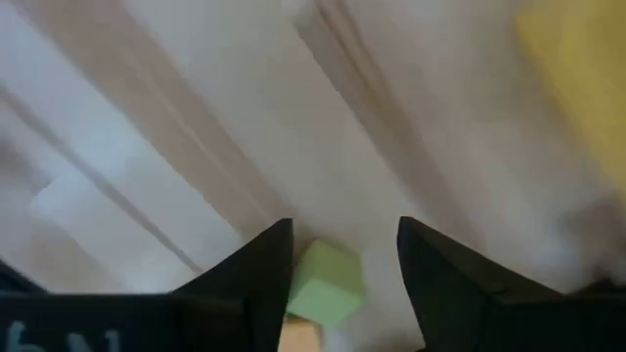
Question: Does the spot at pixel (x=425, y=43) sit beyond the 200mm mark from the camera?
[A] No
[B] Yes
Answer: A

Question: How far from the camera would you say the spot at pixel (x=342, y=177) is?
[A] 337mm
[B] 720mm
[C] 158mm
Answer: C

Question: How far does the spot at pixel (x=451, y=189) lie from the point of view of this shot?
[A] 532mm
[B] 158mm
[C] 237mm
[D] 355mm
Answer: B

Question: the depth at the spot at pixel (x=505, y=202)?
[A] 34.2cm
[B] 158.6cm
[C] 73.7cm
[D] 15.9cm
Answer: D

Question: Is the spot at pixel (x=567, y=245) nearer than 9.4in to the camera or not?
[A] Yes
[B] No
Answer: A

